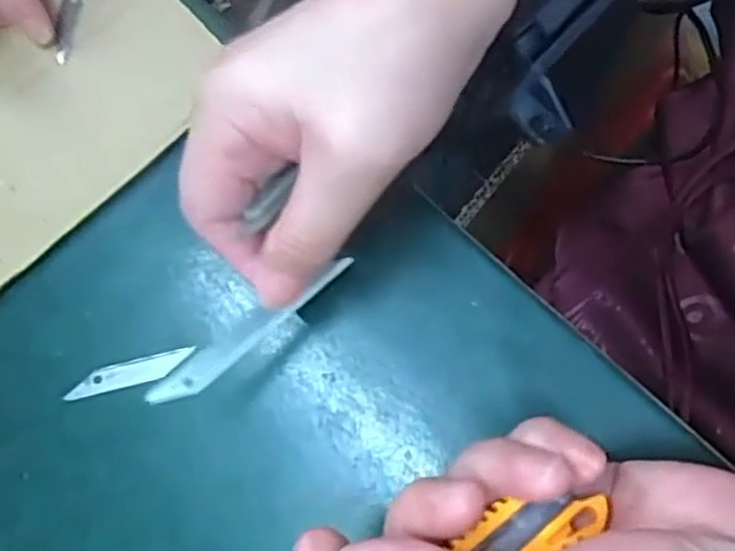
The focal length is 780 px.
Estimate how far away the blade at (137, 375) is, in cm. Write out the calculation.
Opposite edges: (63, 399), (195, 347)
True size: about 5.4 cm
Size in the image = sqrt((195 - 63)^2 + (399 - 347)^2) = 142 px
Depth = focal length * true size / size in the image = 780 * 5.4 / 142 = 29.7 cm
